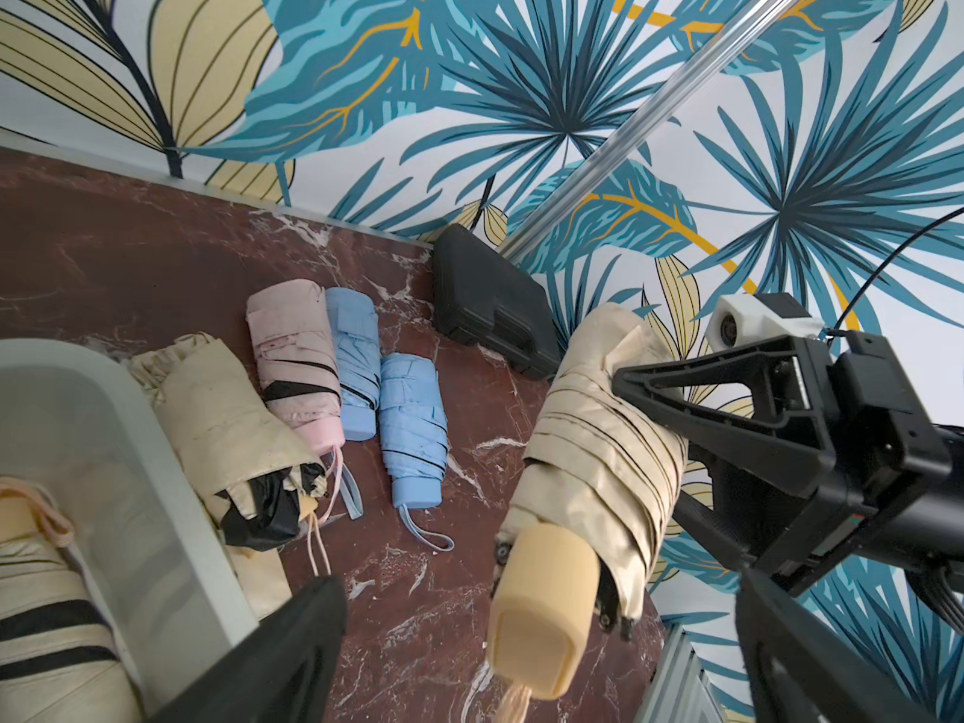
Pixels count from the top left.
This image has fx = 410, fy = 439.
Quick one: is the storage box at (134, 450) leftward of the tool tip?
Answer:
Yes.
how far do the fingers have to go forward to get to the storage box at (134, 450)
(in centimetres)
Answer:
Approx. 7.7 centimetres.
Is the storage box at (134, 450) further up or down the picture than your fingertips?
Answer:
In the picture, the storage box at (134, 450) appears further up.
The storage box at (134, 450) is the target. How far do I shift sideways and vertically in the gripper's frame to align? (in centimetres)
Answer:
Move 17.3 centimetres to the left and 2.3 centimetres down.
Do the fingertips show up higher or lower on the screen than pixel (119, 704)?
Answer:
In the photo, the fingertips appear higher than pixel (119, 704).
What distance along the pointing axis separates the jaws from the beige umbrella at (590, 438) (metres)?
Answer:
Looks like 0.070 metres.
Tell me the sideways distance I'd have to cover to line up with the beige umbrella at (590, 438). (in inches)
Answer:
0.9 inches to the right, approximately.
